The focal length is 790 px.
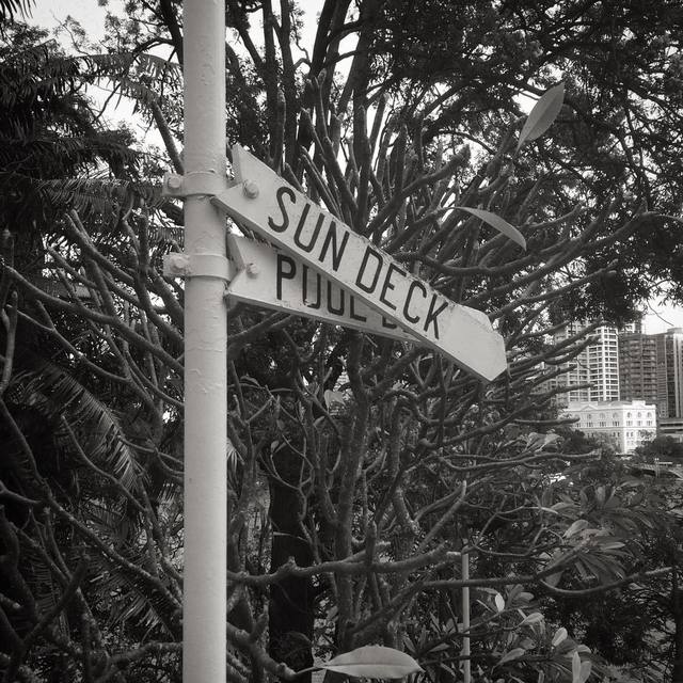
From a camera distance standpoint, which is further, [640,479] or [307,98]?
[640,479]

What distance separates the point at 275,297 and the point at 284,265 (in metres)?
0.06

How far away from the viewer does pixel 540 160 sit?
7113mm

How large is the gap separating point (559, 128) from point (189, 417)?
23.6 ft

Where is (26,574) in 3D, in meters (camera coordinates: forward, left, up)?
(6.00, 2.39, -1.77)

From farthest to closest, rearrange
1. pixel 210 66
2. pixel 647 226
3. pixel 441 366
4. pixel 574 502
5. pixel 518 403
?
pixel 647 226 → pixel 574 502 → pixel 518 403 → pixel 441 366 → pixel 210 66

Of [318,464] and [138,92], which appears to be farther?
[138,92]

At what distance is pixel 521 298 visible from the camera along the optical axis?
92.5 inches

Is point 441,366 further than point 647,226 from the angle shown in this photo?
No

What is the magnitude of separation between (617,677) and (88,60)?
298 inches

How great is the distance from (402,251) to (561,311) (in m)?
4.25

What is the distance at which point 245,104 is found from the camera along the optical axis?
20.0ft

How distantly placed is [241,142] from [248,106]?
23.6 inches

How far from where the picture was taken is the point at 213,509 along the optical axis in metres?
1.17

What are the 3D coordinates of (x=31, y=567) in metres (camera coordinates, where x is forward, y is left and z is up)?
(5.56, 2.18, -1.59)

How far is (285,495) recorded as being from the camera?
6.13m

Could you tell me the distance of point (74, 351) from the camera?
2.01m

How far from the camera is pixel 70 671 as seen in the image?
1.88 metres

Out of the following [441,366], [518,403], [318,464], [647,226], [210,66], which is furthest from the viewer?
[647,226]

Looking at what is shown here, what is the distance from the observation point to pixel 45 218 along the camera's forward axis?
7480 mm

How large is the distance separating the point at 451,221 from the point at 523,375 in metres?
0.95

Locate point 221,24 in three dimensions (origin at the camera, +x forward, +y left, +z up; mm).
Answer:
(1275, 194, 512)

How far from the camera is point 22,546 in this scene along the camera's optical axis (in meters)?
4.30
